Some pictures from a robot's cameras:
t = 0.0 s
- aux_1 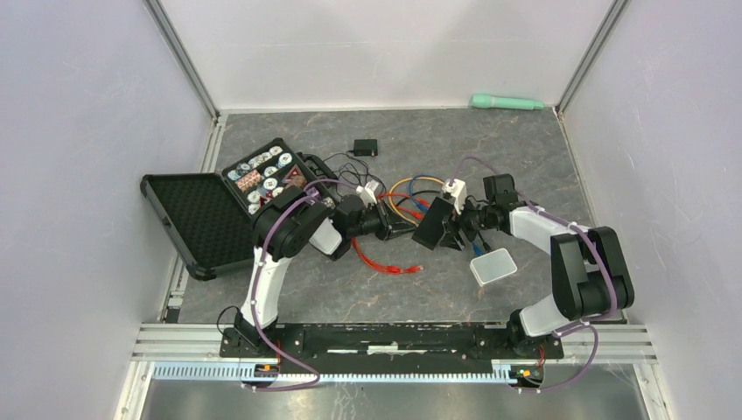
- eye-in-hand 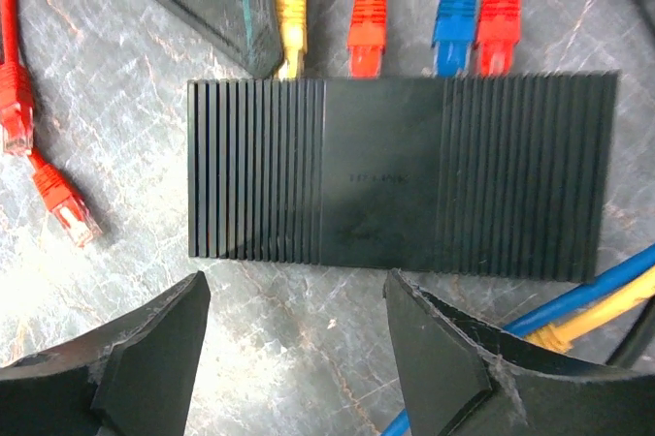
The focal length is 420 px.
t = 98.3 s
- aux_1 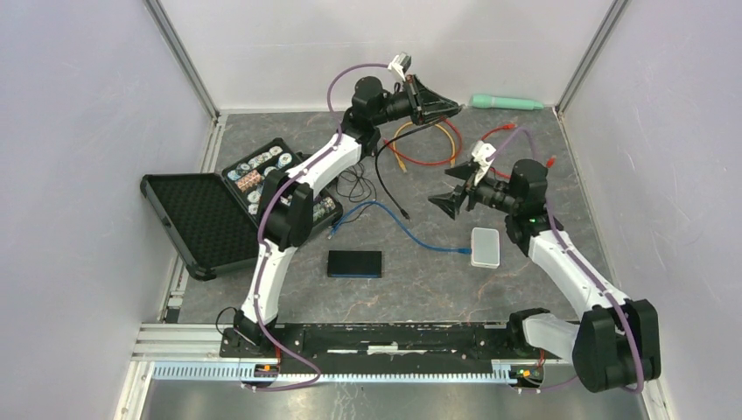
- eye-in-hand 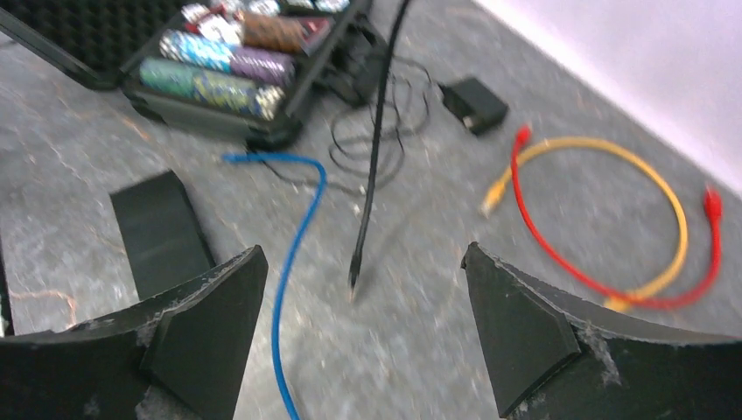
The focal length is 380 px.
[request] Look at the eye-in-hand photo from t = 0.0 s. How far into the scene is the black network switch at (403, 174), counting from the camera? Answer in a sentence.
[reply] It's 14.0 cm away.
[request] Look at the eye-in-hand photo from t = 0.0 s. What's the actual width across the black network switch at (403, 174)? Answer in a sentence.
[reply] I'd put it at 6.4 cm.
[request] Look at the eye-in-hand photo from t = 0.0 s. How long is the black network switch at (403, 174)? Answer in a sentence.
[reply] I'd guess 14.4 cm.
